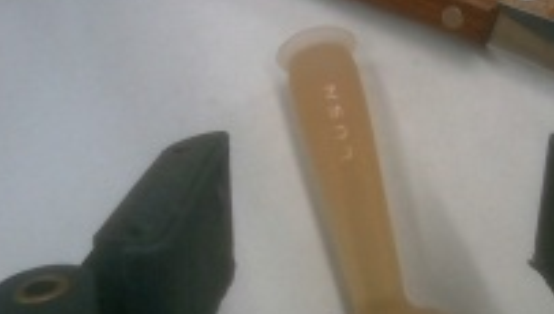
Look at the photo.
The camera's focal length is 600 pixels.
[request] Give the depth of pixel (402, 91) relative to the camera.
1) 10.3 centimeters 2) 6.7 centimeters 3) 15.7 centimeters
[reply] 3)
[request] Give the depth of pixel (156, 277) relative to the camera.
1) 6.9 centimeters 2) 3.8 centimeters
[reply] 1)
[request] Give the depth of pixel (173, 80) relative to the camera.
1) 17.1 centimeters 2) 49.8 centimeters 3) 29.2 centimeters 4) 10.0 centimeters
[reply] 1)
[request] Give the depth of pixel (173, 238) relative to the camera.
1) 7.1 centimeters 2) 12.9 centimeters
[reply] 1)
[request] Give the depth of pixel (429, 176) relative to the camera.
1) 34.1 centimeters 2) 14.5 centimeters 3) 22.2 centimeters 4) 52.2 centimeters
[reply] 2)
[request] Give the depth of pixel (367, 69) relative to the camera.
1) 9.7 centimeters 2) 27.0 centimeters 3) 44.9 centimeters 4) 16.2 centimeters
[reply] 4)
